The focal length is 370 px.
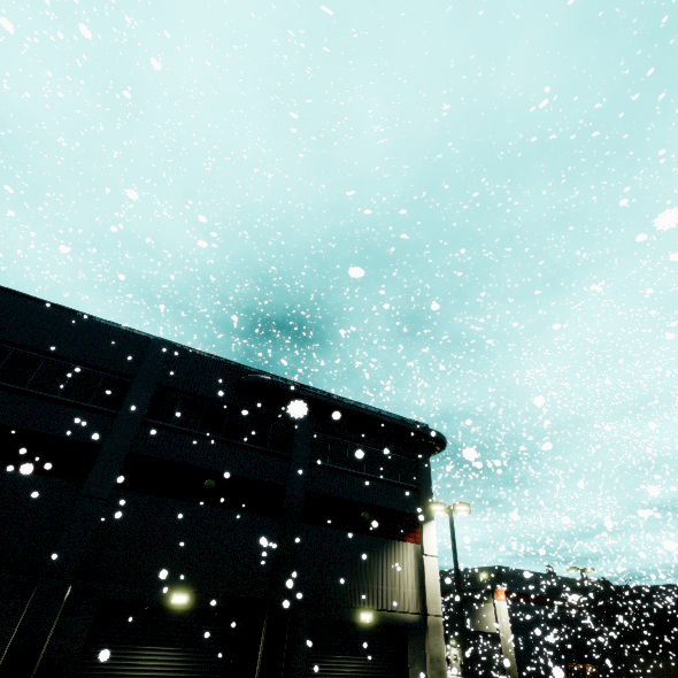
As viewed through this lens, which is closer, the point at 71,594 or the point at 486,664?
the point at 71,594

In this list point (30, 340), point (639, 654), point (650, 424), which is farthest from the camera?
point (639, 654)

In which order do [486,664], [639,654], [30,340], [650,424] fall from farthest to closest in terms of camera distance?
1. [486,664]
2. [639,654]
3. [30,340]
4. [650,424]

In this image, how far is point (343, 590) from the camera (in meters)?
16.5

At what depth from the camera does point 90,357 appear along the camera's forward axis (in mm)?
16501

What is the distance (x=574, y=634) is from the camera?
44.2 metres

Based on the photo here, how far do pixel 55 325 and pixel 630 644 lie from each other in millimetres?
60524

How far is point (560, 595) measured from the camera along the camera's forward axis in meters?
46.2

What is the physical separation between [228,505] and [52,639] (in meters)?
6.55

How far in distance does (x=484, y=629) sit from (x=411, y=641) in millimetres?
36139

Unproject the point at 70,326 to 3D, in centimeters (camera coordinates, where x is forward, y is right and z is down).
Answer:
(1678, -1220, -51)

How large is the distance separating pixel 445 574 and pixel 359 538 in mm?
41999

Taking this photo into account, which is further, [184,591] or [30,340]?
[30,340]

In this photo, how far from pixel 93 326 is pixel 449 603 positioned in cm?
5439

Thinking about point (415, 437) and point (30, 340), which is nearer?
point (30, 340)

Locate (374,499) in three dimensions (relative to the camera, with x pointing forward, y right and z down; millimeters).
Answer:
(19576, 1881, 8616)

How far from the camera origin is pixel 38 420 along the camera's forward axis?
1444cm

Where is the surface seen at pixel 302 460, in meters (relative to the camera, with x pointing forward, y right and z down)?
(18.56, -1.82, 6.18)

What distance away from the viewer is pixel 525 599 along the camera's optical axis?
143ft

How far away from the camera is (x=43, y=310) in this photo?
54.4ft

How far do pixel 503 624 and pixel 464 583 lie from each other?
692cm

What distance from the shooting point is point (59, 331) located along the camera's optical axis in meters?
16.5

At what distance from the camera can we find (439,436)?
73.4 feet
